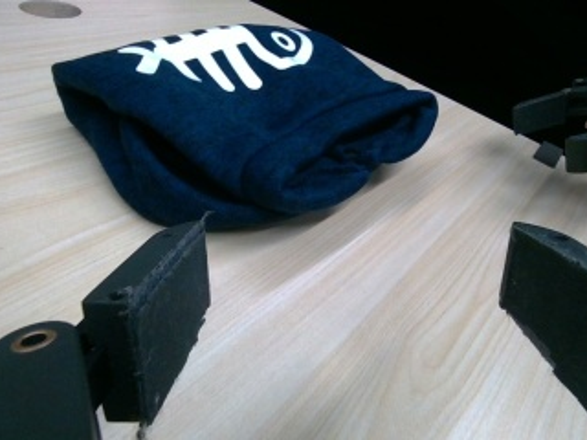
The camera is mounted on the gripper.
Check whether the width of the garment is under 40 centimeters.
Yes.
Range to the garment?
Roughly 22.1 centimeters.
